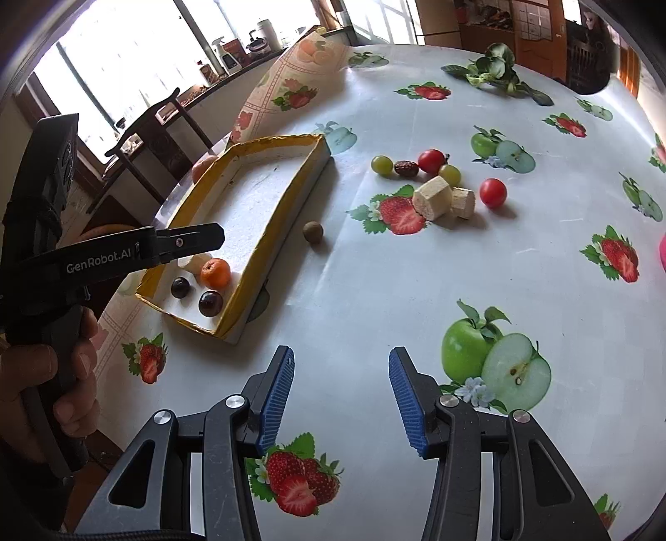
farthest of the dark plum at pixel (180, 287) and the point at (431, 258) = dark plum at pixel (180, 287)
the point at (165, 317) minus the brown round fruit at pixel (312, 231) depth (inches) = 1.6
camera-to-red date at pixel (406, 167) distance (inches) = 10.3
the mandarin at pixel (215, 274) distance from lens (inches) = 9.8
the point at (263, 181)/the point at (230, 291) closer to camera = point at (230, 291)
